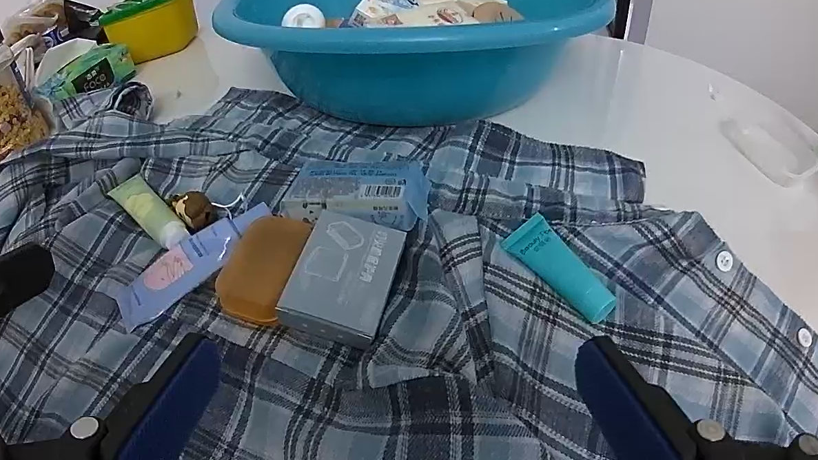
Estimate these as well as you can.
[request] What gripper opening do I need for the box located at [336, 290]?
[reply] 4.6 cm
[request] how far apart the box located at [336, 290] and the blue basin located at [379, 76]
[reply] 13.8 cm
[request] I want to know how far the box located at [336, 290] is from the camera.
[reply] 19.1 cm
